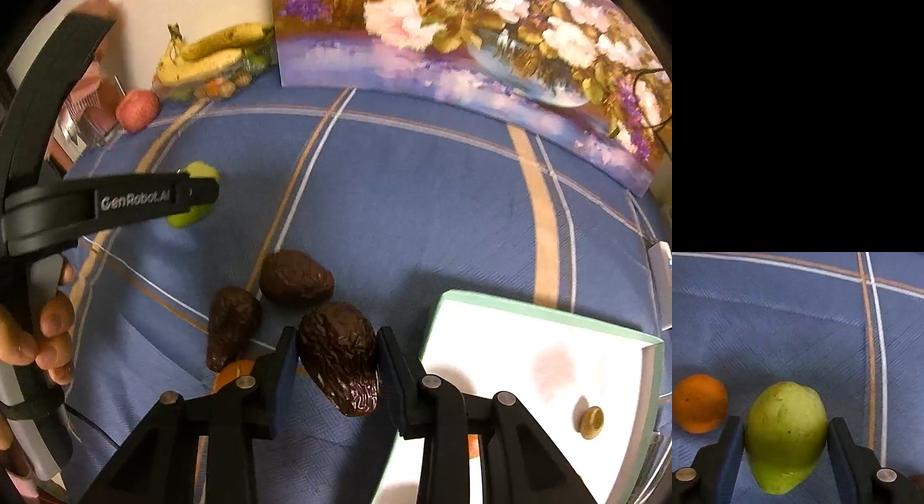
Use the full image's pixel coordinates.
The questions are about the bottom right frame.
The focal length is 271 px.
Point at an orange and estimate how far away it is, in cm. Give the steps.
Location: (699, 402)
Opposite edges: (694, 374), (704, 433)
Size in the image = √((704 − 694)² + (433 − 374)²) = 60 px
Actual size ≈ 3.5 cm
Distance = focal length × actual size / size in the image = 271 × 3.5 / 60 = 15.8 cm
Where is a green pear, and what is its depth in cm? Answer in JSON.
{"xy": [783, 416], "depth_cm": 10.7}
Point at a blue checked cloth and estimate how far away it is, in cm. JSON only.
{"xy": [733, 315], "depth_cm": 19.9}
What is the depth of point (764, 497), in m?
0.147
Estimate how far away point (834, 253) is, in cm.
24.3
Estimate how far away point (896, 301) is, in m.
0.223
